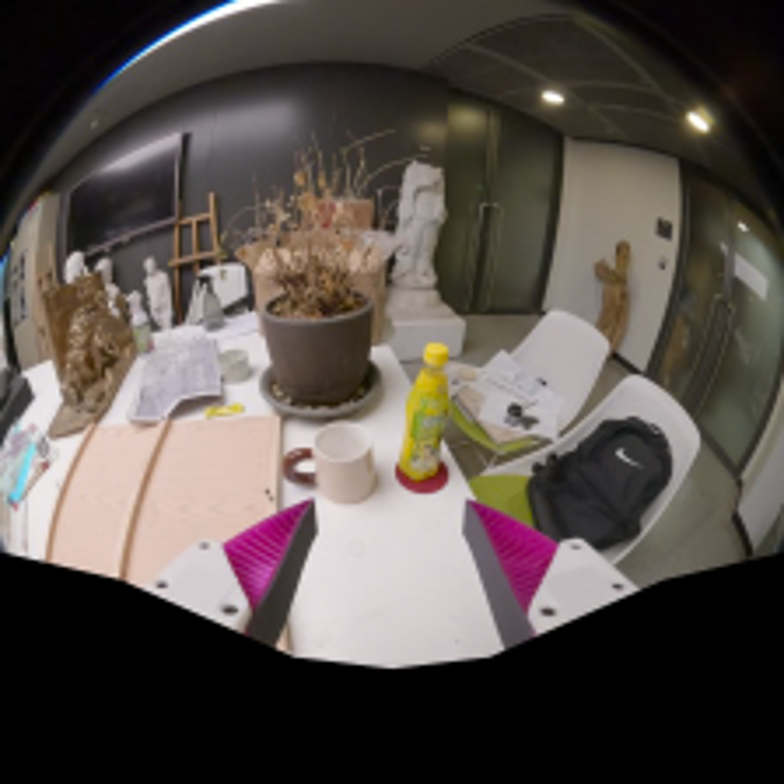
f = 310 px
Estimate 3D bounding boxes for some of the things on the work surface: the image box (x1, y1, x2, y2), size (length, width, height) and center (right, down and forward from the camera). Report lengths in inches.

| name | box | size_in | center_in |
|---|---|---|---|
| white mug | [284, 420, 374, 504] | [5.2, 3.8, 3.6] | [-3.9, 4.3, 17.7] |

